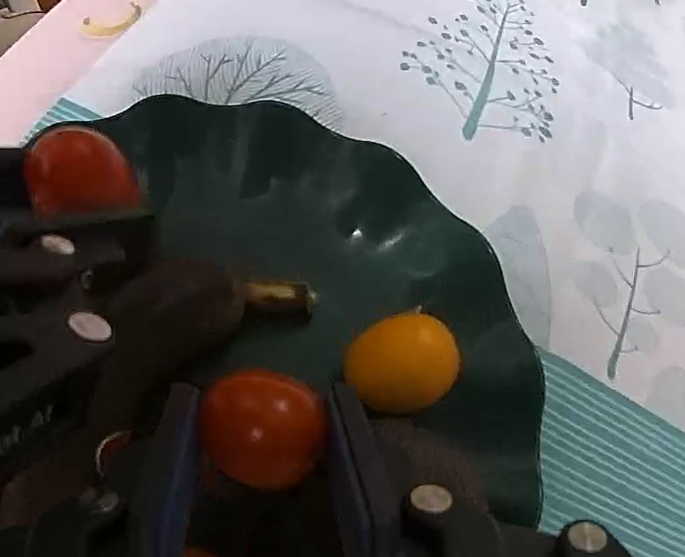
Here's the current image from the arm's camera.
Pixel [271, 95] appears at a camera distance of 22.8 cm.
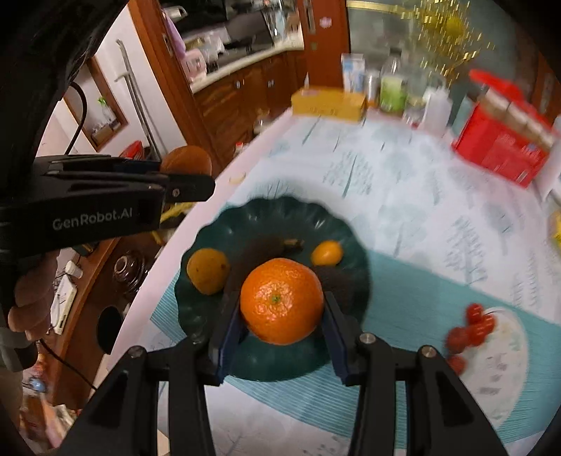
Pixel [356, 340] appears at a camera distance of 7.7 cm.
